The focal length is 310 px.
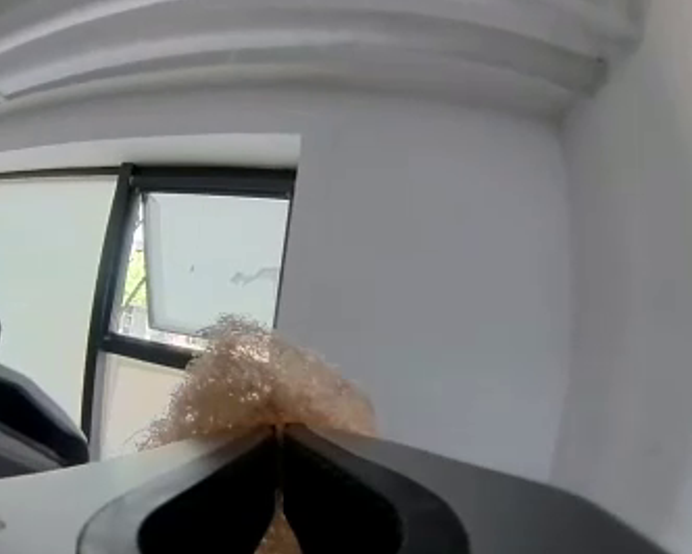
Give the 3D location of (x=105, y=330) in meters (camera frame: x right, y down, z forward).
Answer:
(-1.169, 0.272, 1.248)

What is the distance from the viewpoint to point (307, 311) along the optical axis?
1.042m

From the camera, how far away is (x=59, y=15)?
0.642 m

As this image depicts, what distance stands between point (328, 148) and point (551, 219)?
90.3cm

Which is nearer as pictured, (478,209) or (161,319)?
(478,209)

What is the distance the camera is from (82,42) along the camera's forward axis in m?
0.789

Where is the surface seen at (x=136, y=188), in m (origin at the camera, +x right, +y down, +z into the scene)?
(-1.088, -0.479, 1.385)

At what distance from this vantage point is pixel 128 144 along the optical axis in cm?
116.5

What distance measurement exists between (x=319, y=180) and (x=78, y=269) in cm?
139.3

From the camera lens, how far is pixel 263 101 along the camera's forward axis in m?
1.161

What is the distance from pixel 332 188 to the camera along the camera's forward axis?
1.126 metres

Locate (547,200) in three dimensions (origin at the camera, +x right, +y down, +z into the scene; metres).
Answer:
(0.802, -0.292, 1.173)

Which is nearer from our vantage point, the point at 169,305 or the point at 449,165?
the point at 449,165

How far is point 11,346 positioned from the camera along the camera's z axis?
1.228 meters

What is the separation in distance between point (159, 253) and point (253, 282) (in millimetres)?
535

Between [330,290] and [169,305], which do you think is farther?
[169,305]

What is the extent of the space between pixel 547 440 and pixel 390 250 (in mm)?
897

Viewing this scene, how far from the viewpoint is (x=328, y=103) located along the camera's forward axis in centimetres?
117.6

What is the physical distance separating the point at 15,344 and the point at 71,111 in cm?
144.0

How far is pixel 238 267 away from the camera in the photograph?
1397mm

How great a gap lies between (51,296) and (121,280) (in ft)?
1.676
